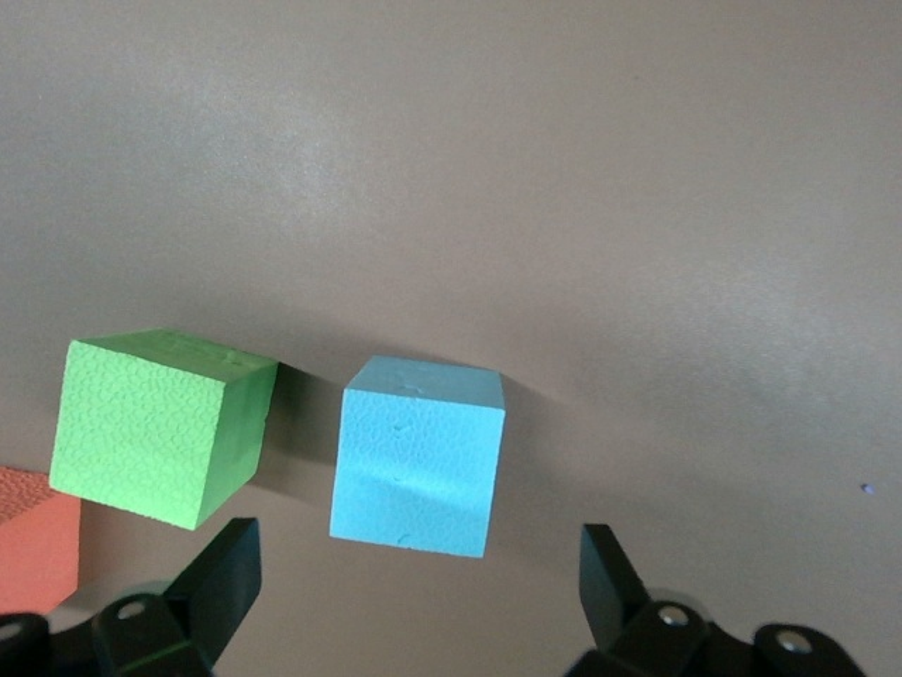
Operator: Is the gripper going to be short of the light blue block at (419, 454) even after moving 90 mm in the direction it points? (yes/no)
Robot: no
